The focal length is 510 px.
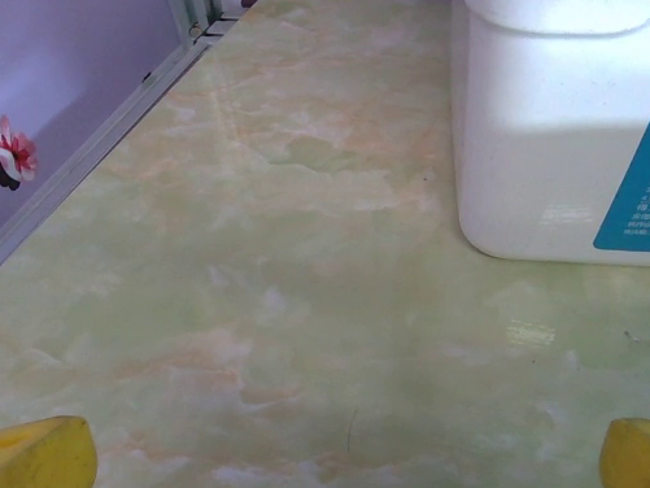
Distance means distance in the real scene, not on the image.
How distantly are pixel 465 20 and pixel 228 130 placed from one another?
0.576 feet

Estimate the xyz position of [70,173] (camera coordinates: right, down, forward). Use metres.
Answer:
(-0.153, -0.043, 0.312)

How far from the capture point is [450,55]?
0.338m

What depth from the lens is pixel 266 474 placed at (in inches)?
6.39

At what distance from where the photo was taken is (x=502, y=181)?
0.176 metres

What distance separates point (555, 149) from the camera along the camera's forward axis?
0.526 ft

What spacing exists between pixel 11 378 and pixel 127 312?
0.048 m

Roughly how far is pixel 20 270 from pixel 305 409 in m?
0.152

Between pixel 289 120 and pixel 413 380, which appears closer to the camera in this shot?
pixel 413 380

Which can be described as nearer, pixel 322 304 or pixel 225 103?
pixel 322 304

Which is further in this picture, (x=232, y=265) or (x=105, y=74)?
(x=105, y=74)

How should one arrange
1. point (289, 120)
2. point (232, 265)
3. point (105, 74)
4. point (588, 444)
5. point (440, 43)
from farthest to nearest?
point (105, 74), point (440, 43), point (289, 120), point (232, 265), point (588, 444)

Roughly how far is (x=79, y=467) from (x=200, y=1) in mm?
444

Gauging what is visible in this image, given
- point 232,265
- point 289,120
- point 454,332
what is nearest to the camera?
point 454,332

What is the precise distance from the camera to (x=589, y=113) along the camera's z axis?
0.148 m

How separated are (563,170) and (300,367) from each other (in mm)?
114

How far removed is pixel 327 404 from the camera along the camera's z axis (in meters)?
0.177

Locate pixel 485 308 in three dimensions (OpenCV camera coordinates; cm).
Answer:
(6.3, 2.5, 19.7)

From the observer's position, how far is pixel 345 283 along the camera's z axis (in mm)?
213

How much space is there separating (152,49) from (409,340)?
362 mm

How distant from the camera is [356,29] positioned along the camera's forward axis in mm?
377

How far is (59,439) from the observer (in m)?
0.084

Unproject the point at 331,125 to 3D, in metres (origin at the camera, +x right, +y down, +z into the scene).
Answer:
(0.004, -0.068, 0.294)
